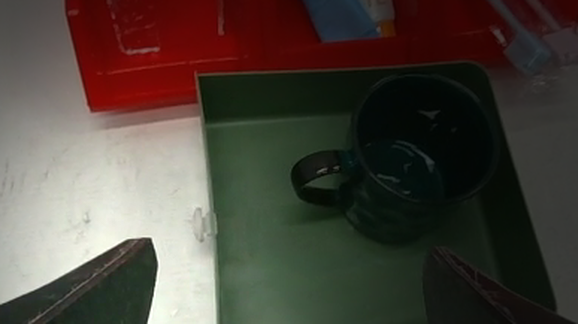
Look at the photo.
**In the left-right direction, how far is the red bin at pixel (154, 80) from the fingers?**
100 millimetres to the left

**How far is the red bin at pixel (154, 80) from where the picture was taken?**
392 millimetres

